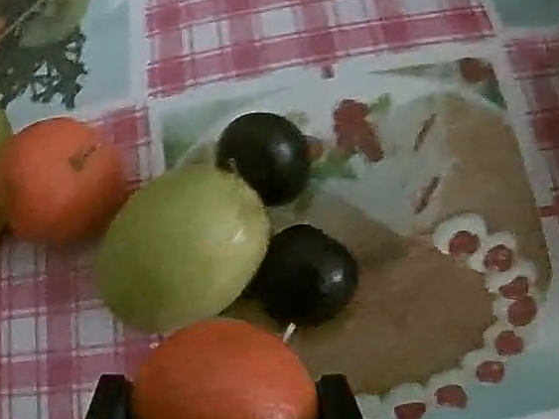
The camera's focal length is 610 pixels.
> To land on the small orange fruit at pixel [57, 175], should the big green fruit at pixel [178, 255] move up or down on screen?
Up.
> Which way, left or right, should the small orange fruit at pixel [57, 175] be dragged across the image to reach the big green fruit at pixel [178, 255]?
Right.
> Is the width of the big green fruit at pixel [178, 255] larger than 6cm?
No.
